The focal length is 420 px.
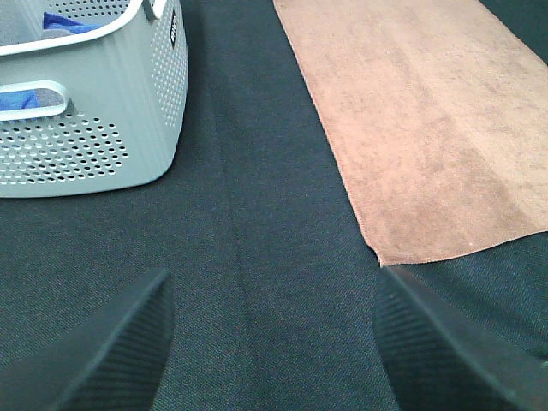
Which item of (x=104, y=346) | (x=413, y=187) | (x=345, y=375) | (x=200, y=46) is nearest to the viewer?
(x=104, y=346)

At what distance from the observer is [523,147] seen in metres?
0.49

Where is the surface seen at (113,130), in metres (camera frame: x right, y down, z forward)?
(-0.147, -0.052, 0.393)

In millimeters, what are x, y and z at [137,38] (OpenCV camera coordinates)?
(-117, -129, 369)

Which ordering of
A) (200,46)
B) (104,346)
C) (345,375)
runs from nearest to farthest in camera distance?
(104,346) → (345,375) → (200,46)

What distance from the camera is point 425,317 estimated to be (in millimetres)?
89

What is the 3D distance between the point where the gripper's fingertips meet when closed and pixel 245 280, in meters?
0.27

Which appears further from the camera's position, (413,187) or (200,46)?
(200,46)

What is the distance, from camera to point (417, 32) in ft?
2.14

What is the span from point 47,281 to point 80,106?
0.533ft

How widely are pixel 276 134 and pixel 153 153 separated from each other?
0.495 feet

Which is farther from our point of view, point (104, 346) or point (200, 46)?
point (200, 46)

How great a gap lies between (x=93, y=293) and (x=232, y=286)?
0.406ft

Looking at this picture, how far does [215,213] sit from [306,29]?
37.5cm

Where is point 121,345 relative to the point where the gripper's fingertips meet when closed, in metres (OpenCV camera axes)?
(-0.030, -0.001, -0.037)

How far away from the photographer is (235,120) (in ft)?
1.73

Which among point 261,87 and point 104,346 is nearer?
point 104,346

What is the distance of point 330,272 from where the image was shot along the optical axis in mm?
386

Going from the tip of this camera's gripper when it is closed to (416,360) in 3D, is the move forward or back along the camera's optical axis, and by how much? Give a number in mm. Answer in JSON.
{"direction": "back", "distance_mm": 28}

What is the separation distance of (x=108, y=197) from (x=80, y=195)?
0.03 meters

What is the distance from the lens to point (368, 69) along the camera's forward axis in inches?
23.32

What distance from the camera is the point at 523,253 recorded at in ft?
1.30

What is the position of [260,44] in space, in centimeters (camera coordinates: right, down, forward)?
(-1.8, -21.5, 63.8)

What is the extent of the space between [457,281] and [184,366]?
247mm

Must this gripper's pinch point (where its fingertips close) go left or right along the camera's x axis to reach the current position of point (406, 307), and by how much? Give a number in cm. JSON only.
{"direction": "right", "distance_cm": 3.1}

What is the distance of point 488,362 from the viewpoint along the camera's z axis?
72 millimetres

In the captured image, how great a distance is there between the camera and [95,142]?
400 millimetres
